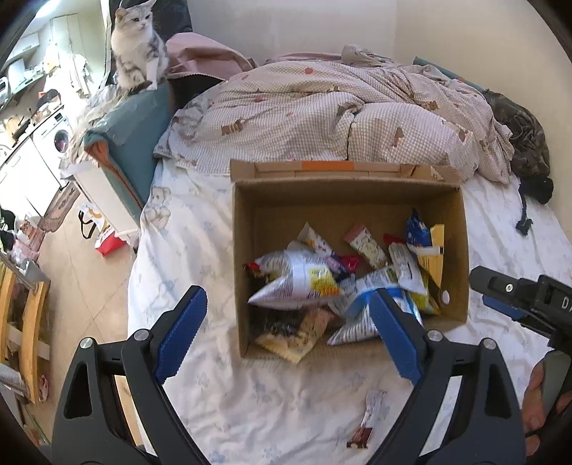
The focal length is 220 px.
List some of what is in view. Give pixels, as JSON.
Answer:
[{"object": "grey-and-white cat", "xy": [137, 50]}]

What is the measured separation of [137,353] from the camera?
54mm

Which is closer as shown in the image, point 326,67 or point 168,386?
point 168,386

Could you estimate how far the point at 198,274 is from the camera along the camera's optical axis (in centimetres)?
33.3

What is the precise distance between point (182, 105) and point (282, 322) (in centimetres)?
84.0

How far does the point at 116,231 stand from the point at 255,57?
4.367ft

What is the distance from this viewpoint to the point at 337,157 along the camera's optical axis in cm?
47.9

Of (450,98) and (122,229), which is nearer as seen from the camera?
(450,98)

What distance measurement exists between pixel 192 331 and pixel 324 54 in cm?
151.8

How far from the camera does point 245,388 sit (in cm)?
22.7

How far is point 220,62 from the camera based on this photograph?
729mm

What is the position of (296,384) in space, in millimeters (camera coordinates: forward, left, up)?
(232, -12, -200)

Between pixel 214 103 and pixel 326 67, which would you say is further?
pixel 214 103

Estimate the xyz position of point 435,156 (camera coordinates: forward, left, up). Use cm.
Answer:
(36.3, -30.8, 15.1)

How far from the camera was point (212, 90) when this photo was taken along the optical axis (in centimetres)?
62.9

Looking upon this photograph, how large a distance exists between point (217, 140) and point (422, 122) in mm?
518

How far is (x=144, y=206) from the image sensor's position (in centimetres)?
44.6

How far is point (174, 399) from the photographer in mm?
206
